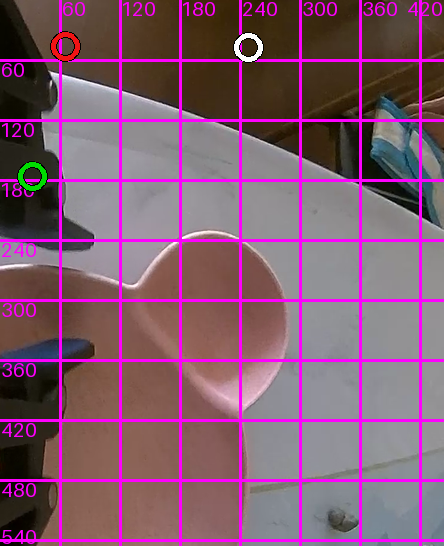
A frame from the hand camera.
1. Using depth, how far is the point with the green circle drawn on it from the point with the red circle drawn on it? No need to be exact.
approx 105 centimetres
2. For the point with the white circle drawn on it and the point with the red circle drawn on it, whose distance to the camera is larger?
That would be the point with the white circle drawn on it.
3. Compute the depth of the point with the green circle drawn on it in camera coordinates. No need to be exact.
I'd estimate 8 centimetres.
